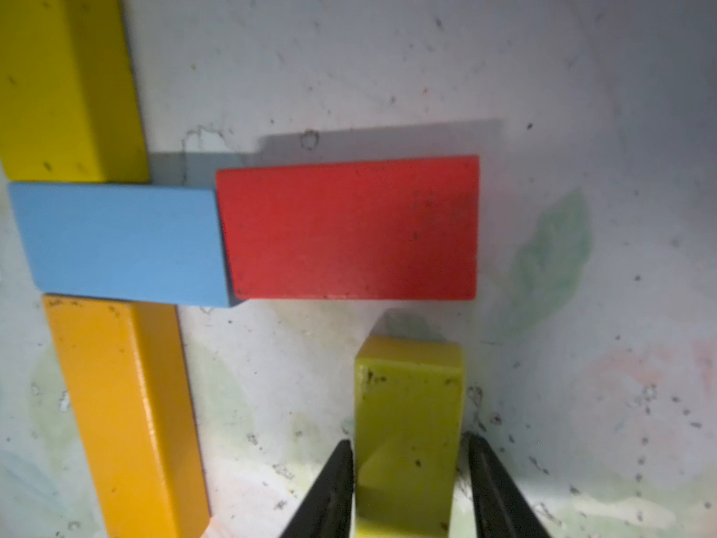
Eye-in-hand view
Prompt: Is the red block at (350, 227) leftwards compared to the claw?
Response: yes

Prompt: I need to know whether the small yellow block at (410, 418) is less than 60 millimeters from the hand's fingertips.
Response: yes

